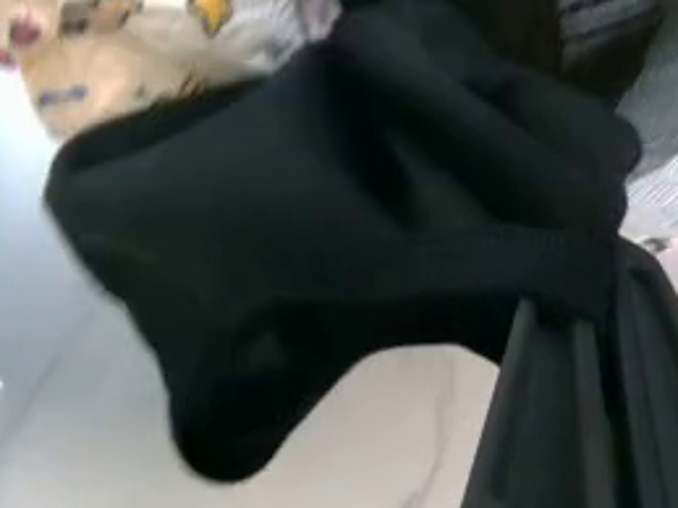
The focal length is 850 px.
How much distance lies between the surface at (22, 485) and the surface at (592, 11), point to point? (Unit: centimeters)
68.1 cm.

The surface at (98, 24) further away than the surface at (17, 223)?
No.

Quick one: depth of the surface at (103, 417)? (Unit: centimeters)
81.6 cm.

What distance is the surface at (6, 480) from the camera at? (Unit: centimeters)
80.2 cm.

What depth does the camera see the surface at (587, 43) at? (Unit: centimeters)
79.8 cm.

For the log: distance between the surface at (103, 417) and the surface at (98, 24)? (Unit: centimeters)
53.5 cm.

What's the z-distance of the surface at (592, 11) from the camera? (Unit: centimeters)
80.2 cm.

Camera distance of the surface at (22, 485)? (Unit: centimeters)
80.5 cm.

